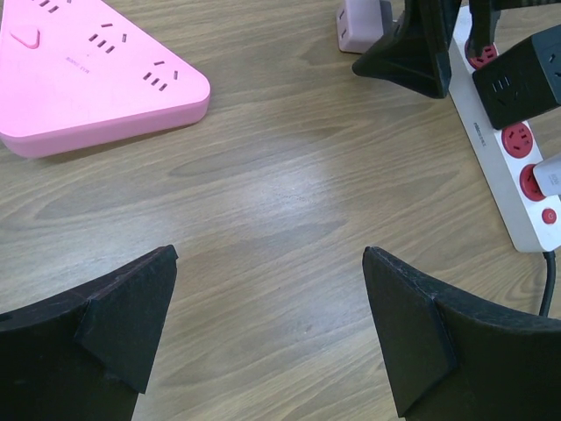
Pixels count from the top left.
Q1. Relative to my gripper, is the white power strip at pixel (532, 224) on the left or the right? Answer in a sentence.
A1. To bring the tool in line with the white power strip at pixel (532, 224), nudge it right.

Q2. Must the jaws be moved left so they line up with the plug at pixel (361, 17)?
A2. No.

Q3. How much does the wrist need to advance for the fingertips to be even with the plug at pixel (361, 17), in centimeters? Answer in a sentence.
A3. Projected onto the approach axis, the distance from the fingertips to the plug at pixel (361, 17) comes to 23.9 centimeters.

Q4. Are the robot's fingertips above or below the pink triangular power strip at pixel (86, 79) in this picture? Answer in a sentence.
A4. In the picture, the robot's fingertips are below the pink triangular power strip at pixel (86, 79).

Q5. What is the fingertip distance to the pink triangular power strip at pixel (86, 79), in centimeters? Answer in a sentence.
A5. Measured at the fingertips, my distance to the pink triangular power strip at pixel (86, 79) is 17.5 centimeters.

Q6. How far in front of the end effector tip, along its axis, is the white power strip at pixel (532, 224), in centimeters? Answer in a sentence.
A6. Ignoring sideways offset, the white power strip at pixel (532, 224) is ahead of the fingertips along the gripper's pointing direction by 11.3 centimeters.

